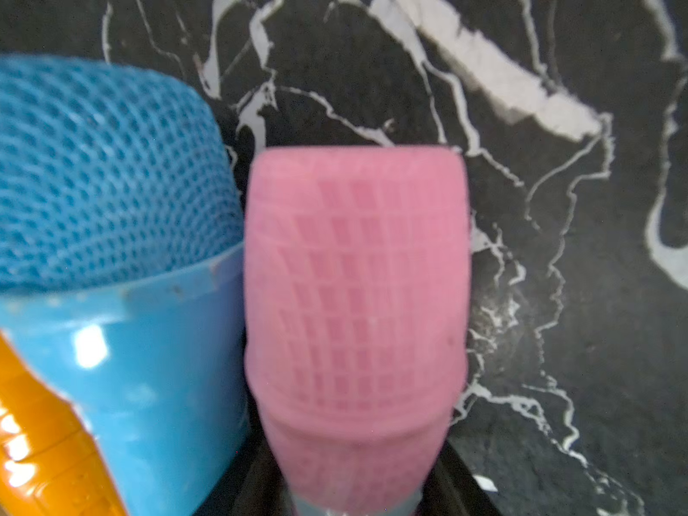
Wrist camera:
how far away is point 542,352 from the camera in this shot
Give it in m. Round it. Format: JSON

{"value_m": 0.08}

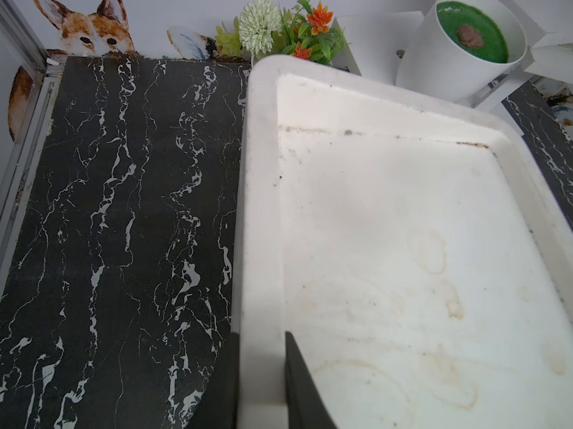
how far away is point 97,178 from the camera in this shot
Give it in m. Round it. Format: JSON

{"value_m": 0.35}

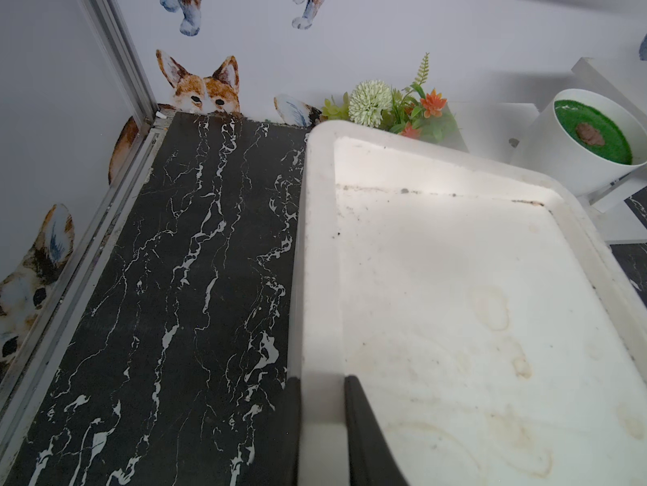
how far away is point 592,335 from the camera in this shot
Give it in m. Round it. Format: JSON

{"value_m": 0.15}

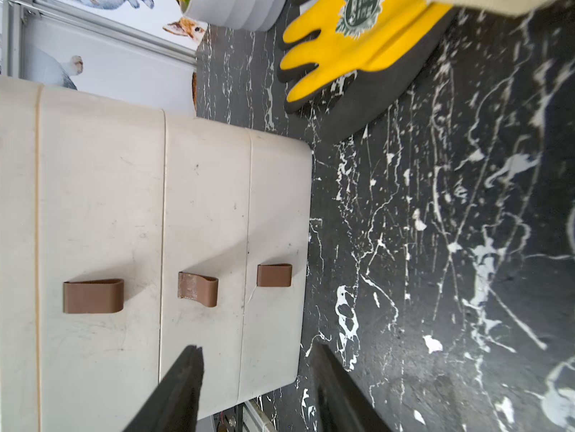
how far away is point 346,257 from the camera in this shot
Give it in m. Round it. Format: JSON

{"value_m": 0.23}

